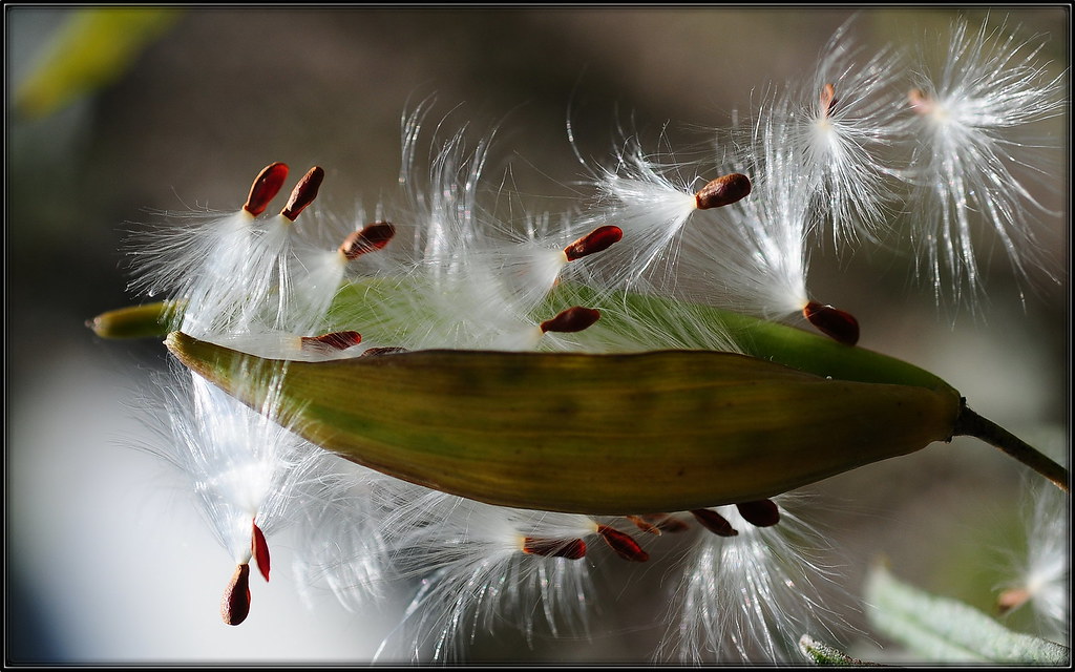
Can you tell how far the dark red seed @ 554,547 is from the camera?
The dark red seed @ 554,547 appears at a camera distance of 10.9 centimeters.
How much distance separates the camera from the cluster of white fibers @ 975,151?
By my estimate, the cluster of white fibers @ 975,151 is 11.9 centimeters from the camera.
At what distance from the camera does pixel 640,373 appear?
Pixel 640,373 is at a depth of 8.7 centimeters.
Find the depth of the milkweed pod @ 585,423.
The camera is separated from the milkweed pod @ 585,423 by 8.6 centimeters.
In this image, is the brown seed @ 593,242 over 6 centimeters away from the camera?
Yes
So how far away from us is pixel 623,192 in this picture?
Looking through the camera, pixel 623,192 is about 11.1 centimeters away.
